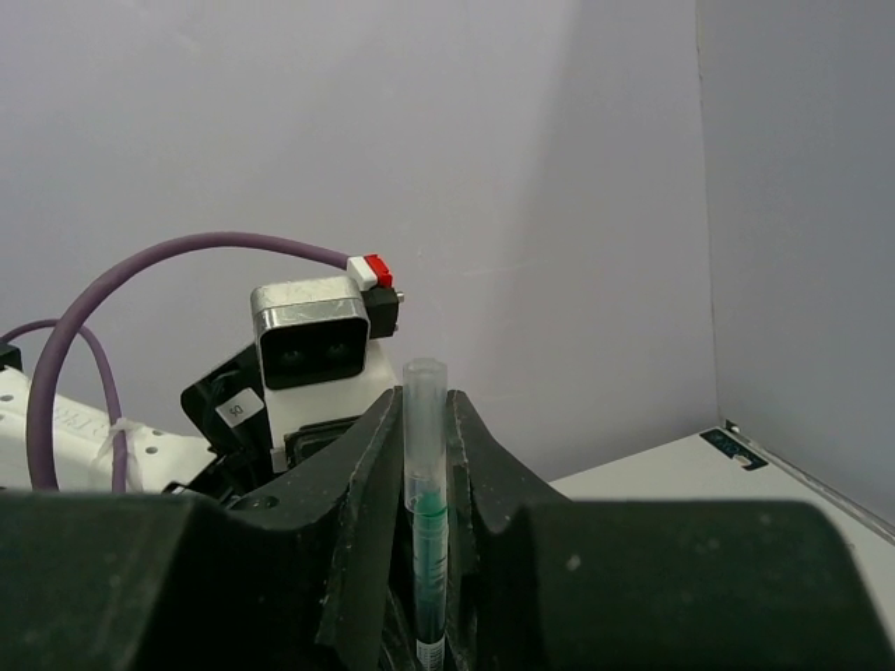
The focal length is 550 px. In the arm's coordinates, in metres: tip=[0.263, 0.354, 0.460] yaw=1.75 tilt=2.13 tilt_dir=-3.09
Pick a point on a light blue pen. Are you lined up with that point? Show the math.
Light blue pen: at (424, 373)
Going straight down, the gripper lands at: (424, 404)
Error right in the picture ≈ 0.001 m
Error up in the picture ≈ 0.001 m
Picture right, in the arm's axes = (cos(yaw), sin(yaw)) = (cos(1.75), sin(1.75)) = (-0.178, 0.984)
Picture up, in the arm's axes = (-sin(yaw), cos(yaw)) = (-0.984, -0.178)
Move = error right × picture right + error up × picture up = 0.001 × (-0.178, 0.984) + 0.001 × (-0.984, -0.178) = (-0.001, 0.001) m
Goal = tip + move = (0.263, 0.354) + (-0.001, 0.001) = (0.262, 0.355) m
Length of the move = √((-0.001)² + 0.001²) = 0.001 m
Lined up (within 0.02 m)? 0.001 < 0.02, so yes
